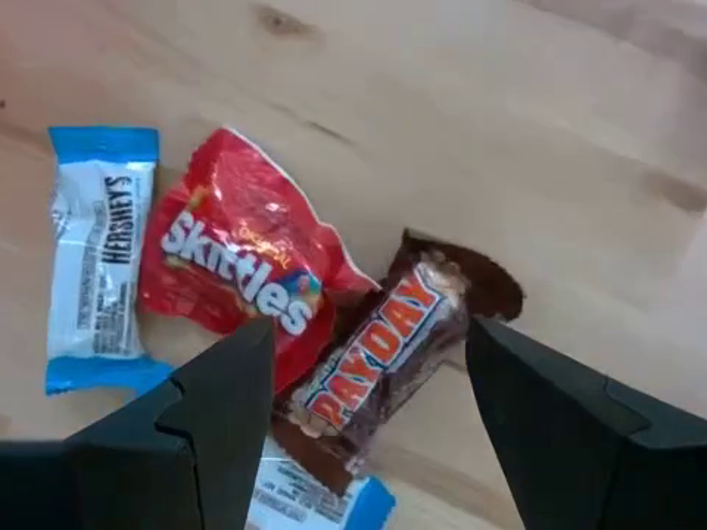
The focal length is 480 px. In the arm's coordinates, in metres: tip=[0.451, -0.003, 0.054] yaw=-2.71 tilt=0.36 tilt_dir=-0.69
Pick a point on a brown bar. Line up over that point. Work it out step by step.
Brown bar: pixel (377, 354)
Spot straight below the gripper: (393, 318)
Offset right in the image ≈ -0.005 m
Offset up in the image ≈ -0.011 m
Image right, in the arm's axes = (cos(yaw), sin(yaw)) = (cos(-2.71), sin(-2.71)) = (-0.908, -0.418)
Image up, in the arm's axes = (-sin(yaw), cos(yaw)) = (0.418, -0.908)
Move = offset right * image right + offset up * image up = -0.005 * (-0.908, -0.418) + (-0.011) * (0.418, -0.908) = (0.000, 0.012) m
Target = tip + move = (0.451, -0.003) + (0.000, 0.012) = (0.451, 0.009) m
Length of the move = sqrt(0.000^2 + 0.012^2) = 0.012 m
Already lined up (within 0.02 m)? 0.012 < 0.02, so yes
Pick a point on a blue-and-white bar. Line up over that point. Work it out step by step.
Blue-and-white bar: pixel (99, 258)
Spot straight below the gripper: (393, 318)
Offset right in the image ≈ -0.096 m
Offset up in the image ≈ 0.018 m
Image right, in the arm's axes = (cos(yaw), sin(yaw)) = (cos(-2.71), sin(-2.71)) = (-0.908, -0.418)
Image up, in the arm's axes = (-sin(yaw), cos(yaw)) = (0.418, -0.908)
Move = offset right * image right + offset up * image up = -0.096 * (-0.908, -0.418) + 0.018 * (0.418, -0.908) = (0.095, 0.024) m
Target = tip + move = (0.451, -0.003) + (0.095, 0.024) = (0.546, 0.021) m
Length of the move = sqrt(0.095^2 + 0.024^2) = 0.098 m
Already lined up (within 0.02 m)? 0.098 >= 0.02, so no
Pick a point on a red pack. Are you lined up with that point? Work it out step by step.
Red pack: pixel (245, 280)
Spot straight below the gripper: (393, 318)
Offset right in the image ≈ -0.046 m
Offset up in the image ≈ 0.011 m
Image right, in the arm's axes = (cos(yaw), sin(yaw)) = (cos(-2.71), sin(-2.71)) = (-0.908, -0.418)
Image up, in the arm's axes = (-sin(yaw), cos(yaw)) = (0.418, -0.908)
Move = offset right * image right + offset up * image up = -0.046 * (-0.908, -0.418) + 0.011 * (0.418, -0.908) = (0.046, 0.009) m
Target = tip + move = (0.451, -0.003) + (0.046, 0.009) = (0.497, 0.006) m
Length of the move = sqrt(0.046^2 + 0.009^2) = 0.047 m
Lined up (within 0.02 m)? 0.047 >= 0.02, so no
